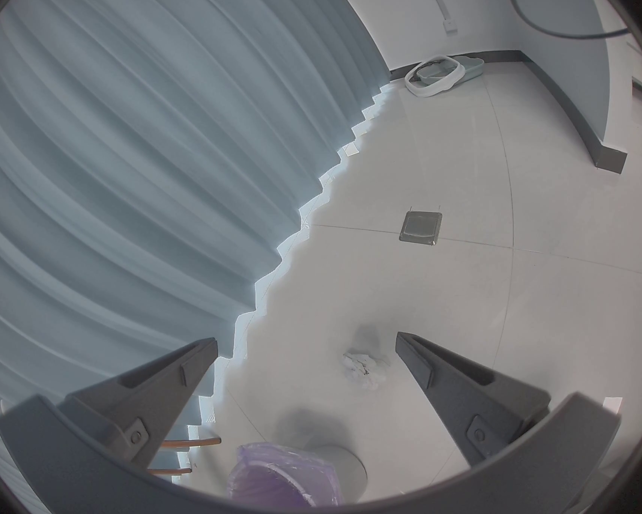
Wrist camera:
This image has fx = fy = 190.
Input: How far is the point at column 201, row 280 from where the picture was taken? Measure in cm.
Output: 55.7 centimeters
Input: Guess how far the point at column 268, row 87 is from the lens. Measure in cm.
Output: 53.2 centimeters
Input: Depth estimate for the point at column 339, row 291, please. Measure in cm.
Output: 61.8 centimeters
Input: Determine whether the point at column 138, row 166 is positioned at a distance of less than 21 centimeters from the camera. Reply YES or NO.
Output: NO
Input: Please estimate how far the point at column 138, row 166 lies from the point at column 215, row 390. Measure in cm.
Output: 86.0 centimeters
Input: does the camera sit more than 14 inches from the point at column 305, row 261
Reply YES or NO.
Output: YES
